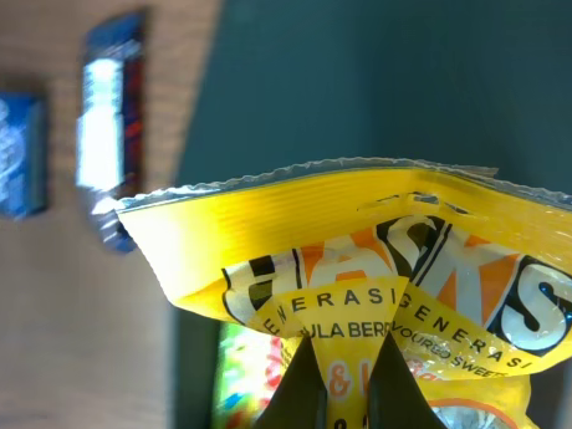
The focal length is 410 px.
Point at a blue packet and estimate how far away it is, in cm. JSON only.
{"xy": [9, 131], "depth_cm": 24.8}
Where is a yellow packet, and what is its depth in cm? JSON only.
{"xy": [346, 251], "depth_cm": 8.7}
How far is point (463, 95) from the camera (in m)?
0.24
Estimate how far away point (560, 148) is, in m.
0.24
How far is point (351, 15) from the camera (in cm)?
24.0
